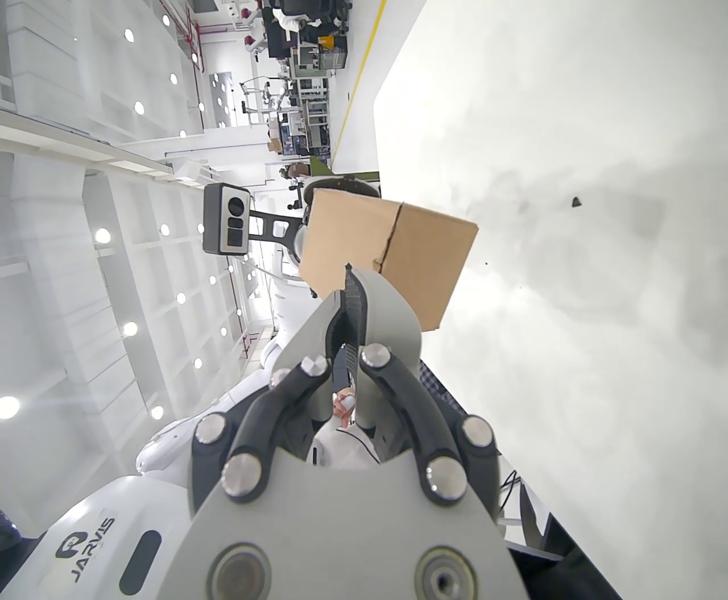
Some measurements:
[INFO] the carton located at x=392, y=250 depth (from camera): 14 cm
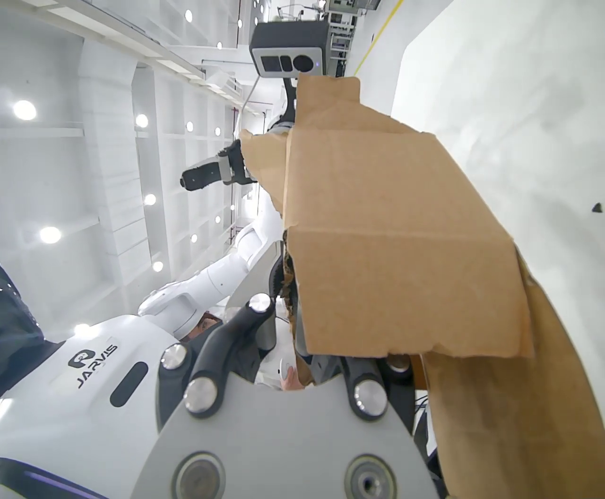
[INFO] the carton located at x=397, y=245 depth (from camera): 7 cm
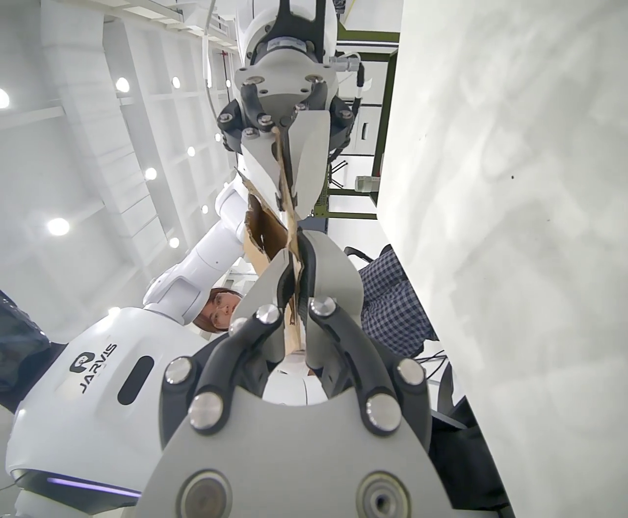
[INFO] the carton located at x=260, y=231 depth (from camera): 16 cm
